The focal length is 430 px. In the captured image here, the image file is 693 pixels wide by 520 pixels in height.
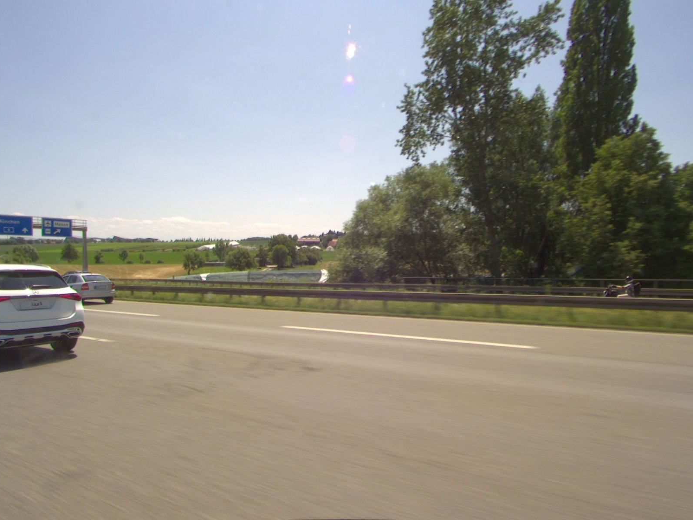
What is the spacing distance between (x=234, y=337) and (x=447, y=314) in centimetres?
717

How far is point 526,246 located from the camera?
1846 inches

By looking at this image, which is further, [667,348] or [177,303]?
[177,303]

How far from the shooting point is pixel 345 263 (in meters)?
35.7

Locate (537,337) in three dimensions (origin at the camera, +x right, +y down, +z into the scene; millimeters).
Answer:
(4436, 1740, 9894)

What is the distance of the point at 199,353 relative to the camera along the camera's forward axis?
783 centimetres

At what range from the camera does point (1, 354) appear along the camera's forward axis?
221 inches

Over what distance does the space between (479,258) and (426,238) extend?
524 centimetres

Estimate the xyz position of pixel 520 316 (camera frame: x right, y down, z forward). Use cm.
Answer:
(526, 164, 1292)

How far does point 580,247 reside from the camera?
3037 cm

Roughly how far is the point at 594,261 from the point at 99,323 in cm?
3059

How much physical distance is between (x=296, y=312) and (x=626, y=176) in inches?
1039

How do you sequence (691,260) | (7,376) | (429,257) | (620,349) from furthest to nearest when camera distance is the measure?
(429,257), (691,260), (620,349), (7,376)

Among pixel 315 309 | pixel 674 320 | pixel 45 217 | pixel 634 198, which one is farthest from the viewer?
pixel 45 217

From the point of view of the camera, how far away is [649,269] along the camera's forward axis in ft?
95.8

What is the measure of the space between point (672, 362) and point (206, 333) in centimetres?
949

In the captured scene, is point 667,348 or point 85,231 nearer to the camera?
point 667,348

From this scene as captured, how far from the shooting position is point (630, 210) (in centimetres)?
2964

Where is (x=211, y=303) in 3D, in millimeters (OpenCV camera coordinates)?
(-6205, 1928, 19388)

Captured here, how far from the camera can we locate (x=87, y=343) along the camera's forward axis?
6780mm

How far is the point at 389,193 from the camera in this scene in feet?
142

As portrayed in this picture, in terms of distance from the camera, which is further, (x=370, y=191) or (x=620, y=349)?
(x=370, y=191)

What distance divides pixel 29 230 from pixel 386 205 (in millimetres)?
48792
